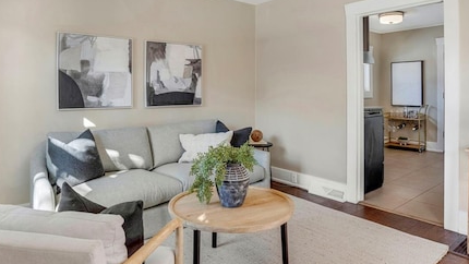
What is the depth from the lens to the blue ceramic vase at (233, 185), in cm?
215.8
